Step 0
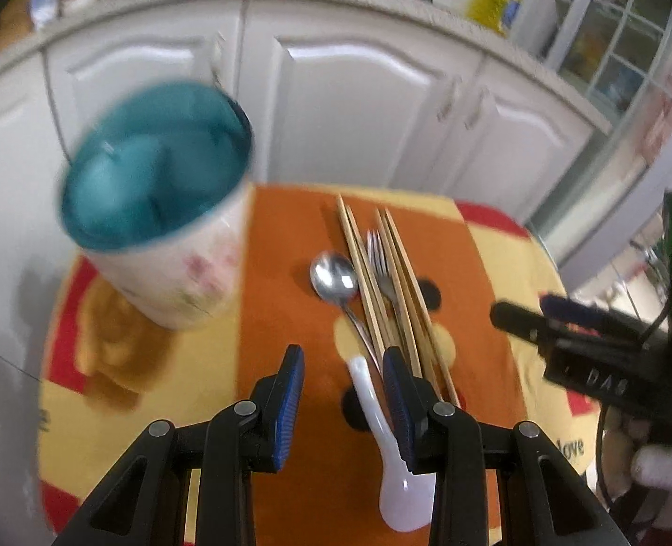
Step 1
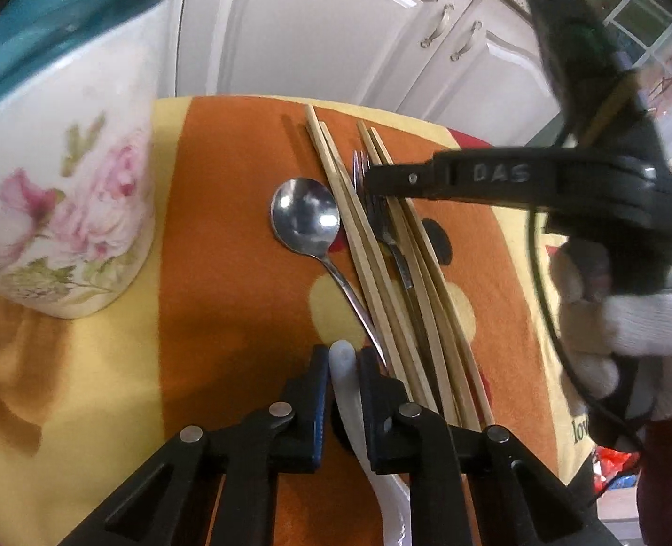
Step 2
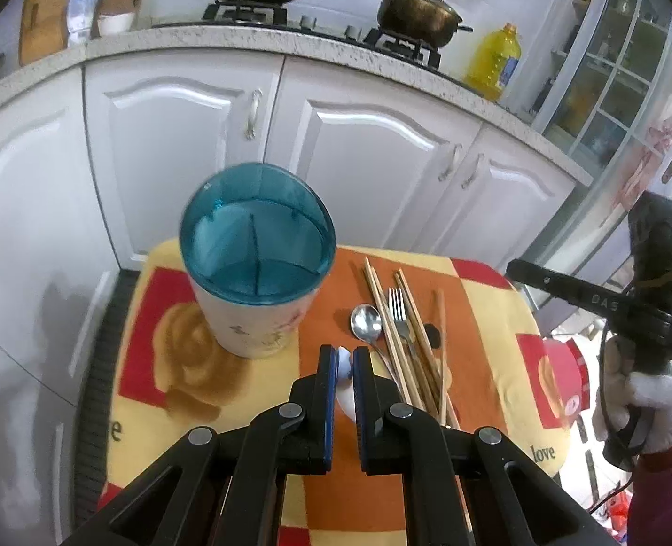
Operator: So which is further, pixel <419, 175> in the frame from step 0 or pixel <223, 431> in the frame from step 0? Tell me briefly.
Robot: I think pixel <419, 175> in the frame from step 0.
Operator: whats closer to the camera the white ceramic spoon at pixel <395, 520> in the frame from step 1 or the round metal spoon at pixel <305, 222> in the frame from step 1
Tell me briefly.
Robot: Should be the white ceramic spoon.
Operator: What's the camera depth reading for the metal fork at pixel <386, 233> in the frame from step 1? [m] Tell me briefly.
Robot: Close to 0.173 m.
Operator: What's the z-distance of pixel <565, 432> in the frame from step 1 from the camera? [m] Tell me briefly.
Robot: It's about 0.164 m away.
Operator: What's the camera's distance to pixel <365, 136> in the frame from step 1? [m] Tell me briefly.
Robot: About 0.211 m from the camera.
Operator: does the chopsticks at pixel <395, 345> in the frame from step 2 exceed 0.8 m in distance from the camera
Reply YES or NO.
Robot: NO
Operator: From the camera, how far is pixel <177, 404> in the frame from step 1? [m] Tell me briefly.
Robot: Approximately 0.100 m.
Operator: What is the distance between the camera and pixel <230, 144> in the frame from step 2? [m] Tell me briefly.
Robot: It's 0.537 m away.
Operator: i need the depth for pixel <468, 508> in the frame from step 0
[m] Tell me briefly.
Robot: Depth: 0.040 m.
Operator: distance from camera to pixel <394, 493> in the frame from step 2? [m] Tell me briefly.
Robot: I'd estimate 0.208 m.
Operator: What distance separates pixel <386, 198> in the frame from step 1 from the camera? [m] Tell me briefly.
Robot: That's 0.186 m.
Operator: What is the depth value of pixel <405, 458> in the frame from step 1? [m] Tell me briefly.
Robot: That's 0.063 m.
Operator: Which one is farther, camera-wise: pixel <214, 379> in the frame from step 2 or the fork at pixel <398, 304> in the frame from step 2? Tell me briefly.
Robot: The fork at pixel <398, 304> in the frame from step 2, by depth.
